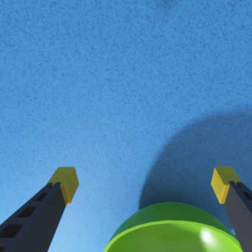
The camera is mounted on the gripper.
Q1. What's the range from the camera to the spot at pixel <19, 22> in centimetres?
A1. ~12.7 centimeters

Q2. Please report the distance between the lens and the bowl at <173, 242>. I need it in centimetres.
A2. ~19.7 centimeters

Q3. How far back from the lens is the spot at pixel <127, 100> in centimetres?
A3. ~13.7 centimeters

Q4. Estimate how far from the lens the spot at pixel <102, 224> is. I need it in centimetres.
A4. ~20.6 centimeters

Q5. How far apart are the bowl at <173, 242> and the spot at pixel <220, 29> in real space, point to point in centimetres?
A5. ~22.1 centimeters

